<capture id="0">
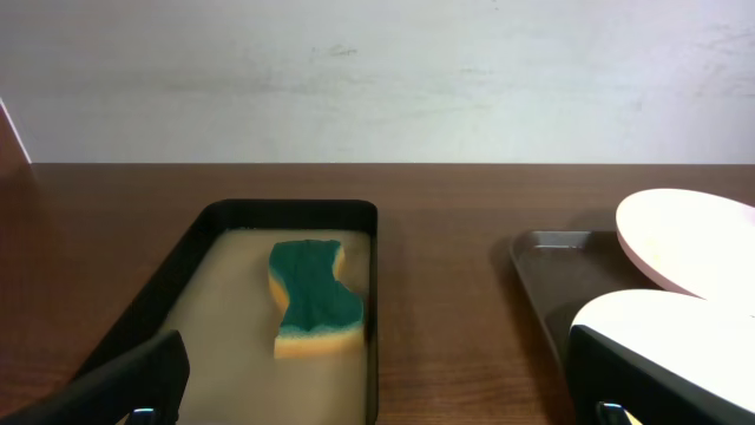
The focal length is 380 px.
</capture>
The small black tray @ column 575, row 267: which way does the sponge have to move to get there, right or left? right
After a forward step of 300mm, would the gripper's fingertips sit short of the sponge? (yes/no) no
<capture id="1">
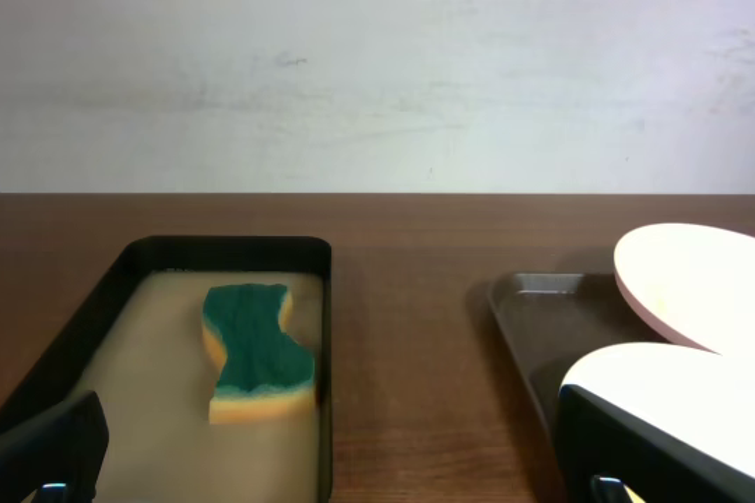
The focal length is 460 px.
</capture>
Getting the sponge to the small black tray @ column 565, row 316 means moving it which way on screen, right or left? right
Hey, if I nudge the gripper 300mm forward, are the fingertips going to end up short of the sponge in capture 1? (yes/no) no
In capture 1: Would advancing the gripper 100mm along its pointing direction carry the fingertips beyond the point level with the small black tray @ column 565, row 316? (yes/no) no
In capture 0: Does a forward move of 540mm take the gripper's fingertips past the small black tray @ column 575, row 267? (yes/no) yes
